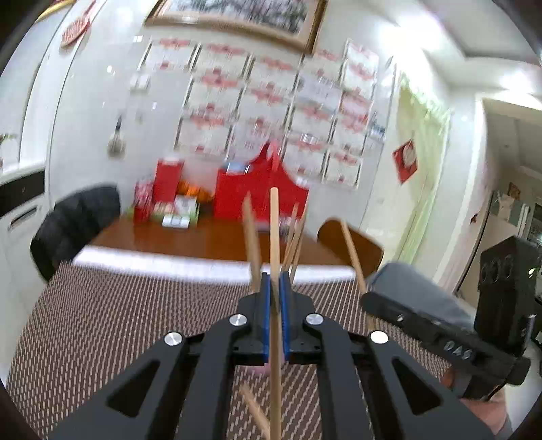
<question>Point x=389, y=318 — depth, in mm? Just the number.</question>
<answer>128</answer>
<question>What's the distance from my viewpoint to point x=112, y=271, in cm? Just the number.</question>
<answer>35</answer>
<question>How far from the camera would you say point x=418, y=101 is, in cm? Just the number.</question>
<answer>115</answer>
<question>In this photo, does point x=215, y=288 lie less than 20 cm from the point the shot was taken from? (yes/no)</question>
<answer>no</answer>
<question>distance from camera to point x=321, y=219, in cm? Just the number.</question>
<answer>126</answer>
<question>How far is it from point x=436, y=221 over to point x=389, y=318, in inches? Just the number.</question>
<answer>84</answer>
